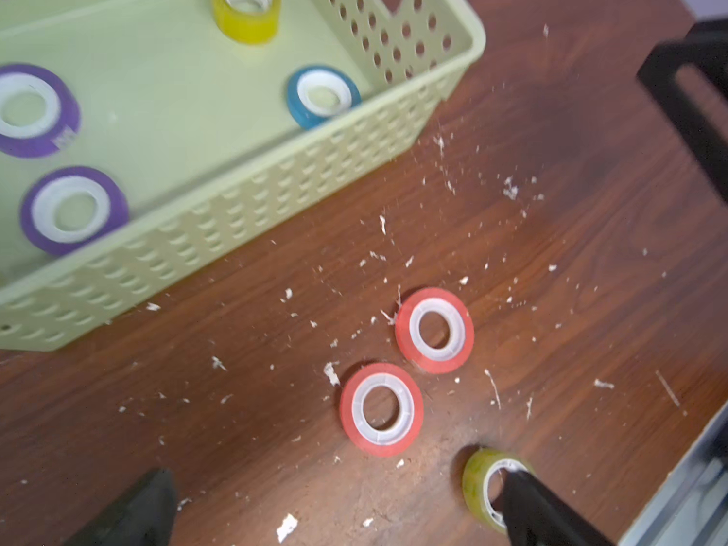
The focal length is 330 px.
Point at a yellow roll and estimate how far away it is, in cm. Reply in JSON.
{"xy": [251, 28], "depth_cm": 24.6}
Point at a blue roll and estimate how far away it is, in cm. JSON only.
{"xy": [312, 77], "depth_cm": 24.9}
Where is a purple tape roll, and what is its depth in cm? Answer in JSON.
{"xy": [34, 140], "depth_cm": 19.7}
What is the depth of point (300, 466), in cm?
19.1
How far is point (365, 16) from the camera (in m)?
0.251
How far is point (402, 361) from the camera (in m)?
0.220
